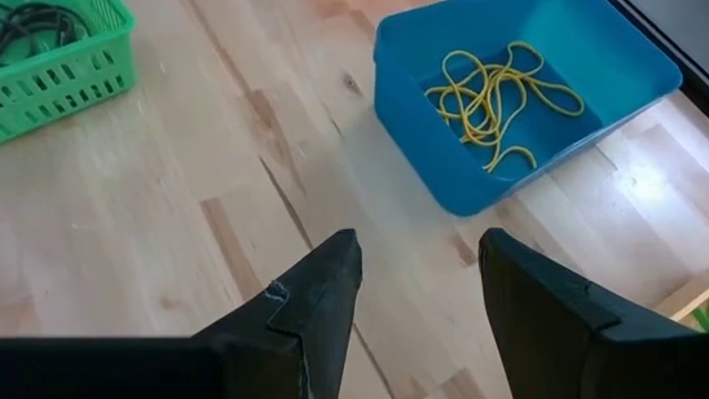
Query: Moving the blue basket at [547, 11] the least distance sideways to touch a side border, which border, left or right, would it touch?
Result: right
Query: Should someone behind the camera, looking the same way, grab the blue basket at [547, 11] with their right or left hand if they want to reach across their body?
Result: left
